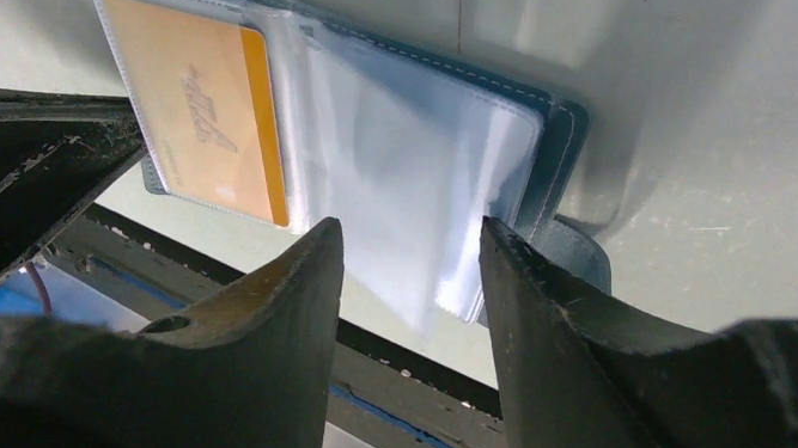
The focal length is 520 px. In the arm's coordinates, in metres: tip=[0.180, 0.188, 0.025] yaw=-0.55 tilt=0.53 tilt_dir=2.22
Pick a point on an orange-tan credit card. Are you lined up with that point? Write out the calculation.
Orange-tan credit card: pixel (192, 57)
Where the gripper would land: (426, 207)
Offset right in the image ≈ -0.076 m
Offset up in the image ≈ 0.034 m
Image right, in the arm's axes = (cos(yaw), sin(yaw)) = (cos(-0.55), sin(-0.55)) = (0.853, -0.523)
Image up, in the arm's axes = (-sin(yaw), cos(yaw)) = (0.523, 0.853)
Move = offset right · image right + offset up · image up = -0.076 · (0.853, -0.523) + 0.034 · (0.523, 0.853) = (-0.047, 0.069) m
New position = tip + move = (0.180, 0.188) + (-0.047, 0.069) = (0.133, 0.257) m
Distance to move = √((-0.047)² + 0.069²) = 0.083 m
Lined up (within 0.02 m)? 0.083 ≥ 0.02, so no
